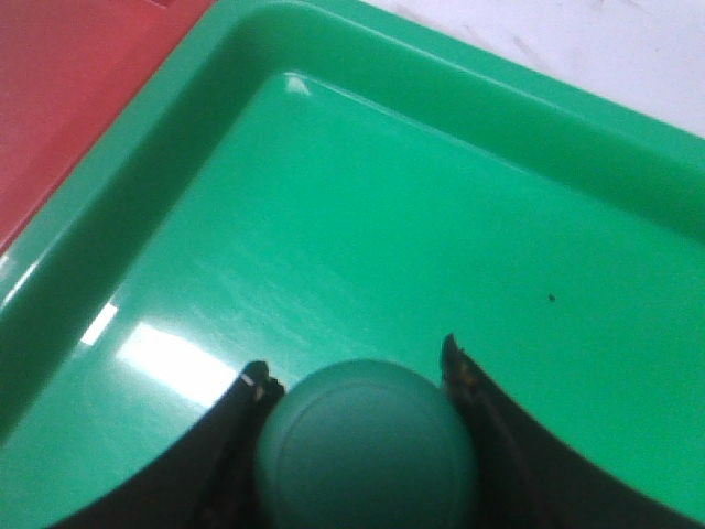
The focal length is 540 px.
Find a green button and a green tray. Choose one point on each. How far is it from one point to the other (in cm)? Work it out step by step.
Green button: at (366, 446), depth ≈ 9.0 cm
Green tray: at (334, 182), depth ≈ 22.4 cm
Offset across the image ≈ 6.2 cm
Depth offset = 22.4 - 9.0 = 13.4 cm
Straight-line distance = √(offset across the image² + depth offset²) = √(6.2² + 13.4²) = 14.8 cm
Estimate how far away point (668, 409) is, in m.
0.192
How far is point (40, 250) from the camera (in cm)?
17.9
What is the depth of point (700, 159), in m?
0.198
